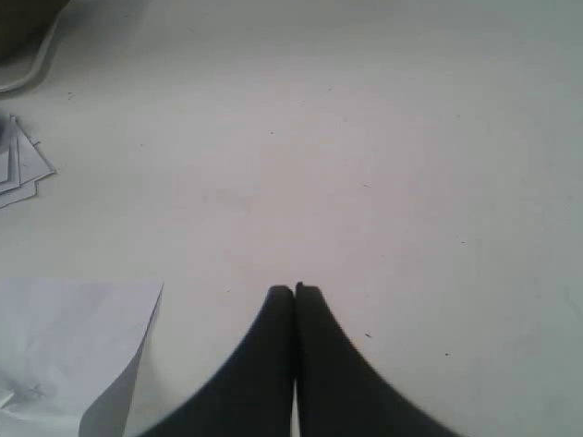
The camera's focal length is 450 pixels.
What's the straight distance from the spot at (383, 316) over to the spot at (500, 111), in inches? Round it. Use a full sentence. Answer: The direct distance between the spot at (383, 316) and the spot at (500, 111) works out to 9 in.
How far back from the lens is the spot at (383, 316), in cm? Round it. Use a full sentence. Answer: Along the camera's viewing axis, the spot at (383, 316) is 26 cm out.
